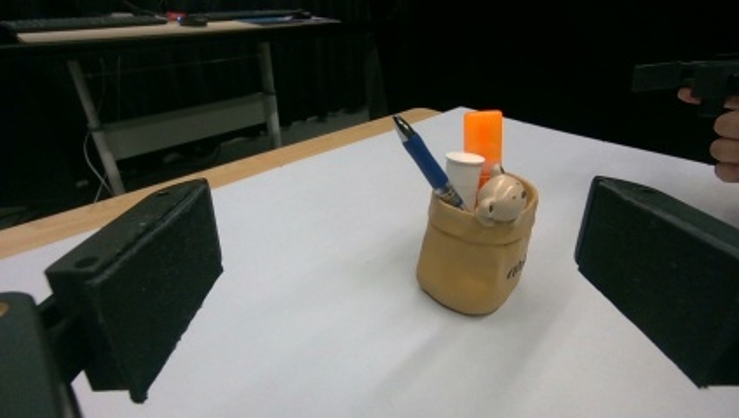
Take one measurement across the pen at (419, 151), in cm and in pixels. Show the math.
Real size ≈ 7.1 cm
Opposite edges: (395, 116), (456, 205)
Apparent size = √((456 − 395)² + (205 − 116)²) = 108 px
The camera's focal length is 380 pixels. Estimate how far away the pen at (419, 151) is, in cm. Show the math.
Distance = focal length × real size ÷ apparent size = 380 × 7.1 ÷ 108 = 25.0 cm
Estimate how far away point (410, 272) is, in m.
0.304
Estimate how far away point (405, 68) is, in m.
1.450
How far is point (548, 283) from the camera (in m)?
0.294
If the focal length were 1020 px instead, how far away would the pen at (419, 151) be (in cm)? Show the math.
Distance = focal length × real size ÷ apparent size = 1020 × 7.1 ÷ 108 = 67.1 cm
